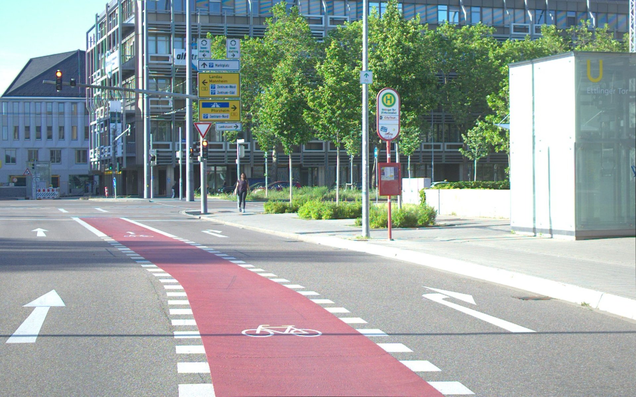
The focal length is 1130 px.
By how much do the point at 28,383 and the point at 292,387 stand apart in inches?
75.0

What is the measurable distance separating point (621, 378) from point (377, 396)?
215cm

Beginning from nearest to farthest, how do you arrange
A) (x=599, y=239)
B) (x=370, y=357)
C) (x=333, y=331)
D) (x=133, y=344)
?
(x=370, y=357) → (x=133, y=344) → (x=333, y=331) → (x=599, y=239)

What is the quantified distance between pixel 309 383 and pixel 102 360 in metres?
2.01

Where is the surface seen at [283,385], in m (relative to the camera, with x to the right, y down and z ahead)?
(-0.24, 1.40, 8.33)

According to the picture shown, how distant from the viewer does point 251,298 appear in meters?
14.4

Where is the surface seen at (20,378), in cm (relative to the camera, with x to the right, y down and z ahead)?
(-221, 137, 847)

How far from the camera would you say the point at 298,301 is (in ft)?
46.2

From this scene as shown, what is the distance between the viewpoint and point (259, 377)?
28.3 feet

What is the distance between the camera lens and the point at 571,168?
2580 cm

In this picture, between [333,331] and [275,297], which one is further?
[275,297]

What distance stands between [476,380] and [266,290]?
6.97 meters

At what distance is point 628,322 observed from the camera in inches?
489

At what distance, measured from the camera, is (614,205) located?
2533 cm

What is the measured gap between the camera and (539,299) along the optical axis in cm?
1480

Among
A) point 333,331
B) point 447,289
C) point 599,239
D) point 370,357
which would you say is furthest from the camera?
point 599,239

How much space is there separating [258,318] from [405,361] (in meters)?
3.11

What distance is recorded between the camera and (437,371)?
29.8ft

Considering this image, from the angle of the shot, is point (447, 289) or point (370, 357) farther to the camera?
point (447, 289)

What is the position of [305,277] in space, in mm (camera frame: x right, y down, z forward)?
(-165, 1277, 17649)

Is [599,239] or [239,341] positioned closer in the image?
[239,341]

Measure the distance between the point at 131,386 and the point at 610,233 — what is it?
18.9 metres

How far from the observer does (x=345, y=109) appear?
40495mm
